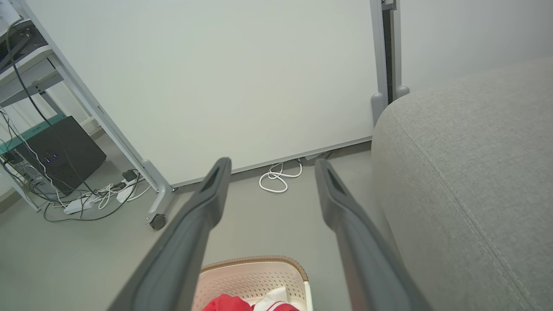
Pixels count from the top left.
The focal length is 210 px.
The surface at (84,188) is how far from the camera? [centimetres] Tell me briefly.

About 150.5 cm from the camera.

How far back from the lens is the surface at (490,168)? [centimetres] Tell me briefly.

Maybe 22.1 cm.

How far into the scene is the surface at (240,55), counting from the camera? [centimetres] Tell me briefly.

64.5 cm, roughly.

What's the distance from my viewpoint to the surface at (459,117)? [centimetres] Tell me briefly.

Approximately 29.7 cm.

